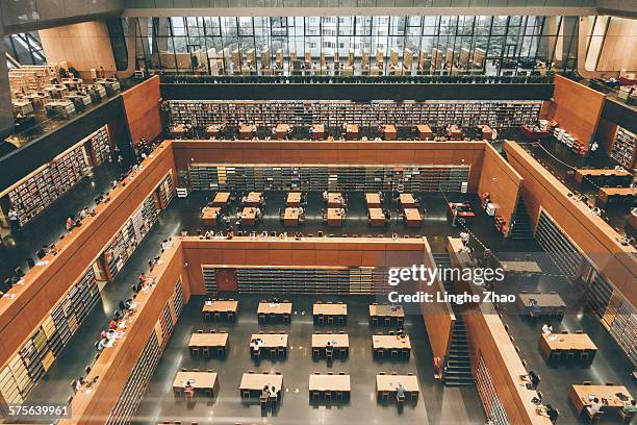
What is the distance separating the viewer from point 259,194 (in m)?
19.7

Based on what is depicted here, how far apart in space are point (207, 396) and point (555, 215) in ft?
45.1

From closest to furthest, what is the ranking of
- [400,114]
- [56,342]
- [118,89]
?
[56,342] → [118,89] → [400,114]

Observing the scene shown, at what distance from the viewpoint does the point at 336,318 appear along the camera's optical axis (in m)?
15.7

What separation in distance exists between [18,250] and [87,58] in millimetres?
13714

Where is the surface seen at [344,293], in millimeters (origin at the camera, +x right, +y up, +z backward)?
(1034, -3269, -17438)

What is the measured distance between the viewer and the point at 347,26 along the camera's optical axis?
2331 cm

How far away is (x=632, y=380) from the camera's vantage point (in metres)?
11.8

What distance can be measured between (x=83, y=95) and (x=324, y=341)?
13.6 m

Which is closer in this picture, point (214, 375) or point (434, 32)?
point (214, 375)

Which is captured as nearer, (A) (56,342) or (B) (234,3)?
(A) (56,342)

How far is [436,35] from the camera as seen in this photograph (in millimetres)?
23047

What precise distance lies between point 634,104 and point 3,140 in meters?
23.2

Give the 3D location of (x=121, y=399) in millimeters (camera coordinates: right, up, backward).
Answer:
(-5261, -4984, -11477)

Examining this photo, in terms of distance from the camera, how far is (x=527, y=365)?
12352 millimetres

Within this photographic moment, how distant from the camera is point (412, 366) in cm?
1417

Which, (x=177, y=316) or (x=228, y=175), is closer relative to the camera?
(x=177, y=316)

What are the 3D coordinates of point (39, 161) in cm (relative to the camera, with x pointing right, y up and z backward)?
(-885, 160, -1362)

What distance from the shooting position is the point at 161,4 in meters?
22.0

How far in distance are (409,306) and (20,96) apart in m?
17.0

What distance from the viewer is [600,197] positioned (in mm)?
15719

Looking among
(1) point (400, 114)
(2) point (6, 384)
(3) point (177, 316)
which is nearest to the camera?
(2) point (6, 384)

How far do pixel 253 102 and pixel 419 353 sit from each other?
15532 millimetres
